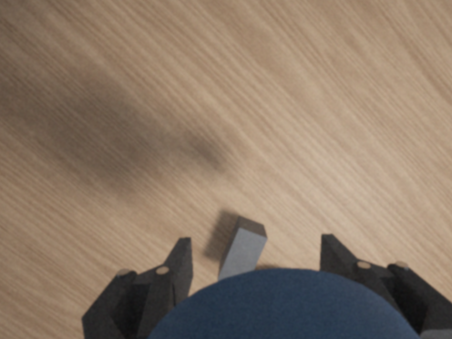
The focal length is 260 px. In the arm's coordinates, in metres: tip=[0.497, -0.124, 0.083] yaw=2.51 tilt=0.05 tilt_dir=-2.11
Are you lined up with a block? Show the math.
Block: pixel (242, 248)
Going straight down, the gripper lands at: (247, 200)
Offset right in the picture ≈ -0.006 m
Offset up in the picture ≈ -0.034 m
Picture right, in the arm's axes = (cos(yaw), sin(yaw)) = (cos(2.51), sin(2.51)) = (-0.807, 0.590)
Picture up, in the arm's axes = (-sin(yaw), cos(yaw)) = (-0.590, -0.807)
Move = offset right × picture right + offset up × picture up = -0.006 × (-0.807, 0.590) + (-0.034) × (-0.590, -0.807) = (0.025, 0.024) m
New position = tip + move = (0.497, -0.124) + (0.025, 0.024) = (0.522, -0.100) m
Length of the move = √(0.025² + 0.024²) = 0.035 m
Lined up (within 0.02 m)? 0.035 ≥ 0.02, so no
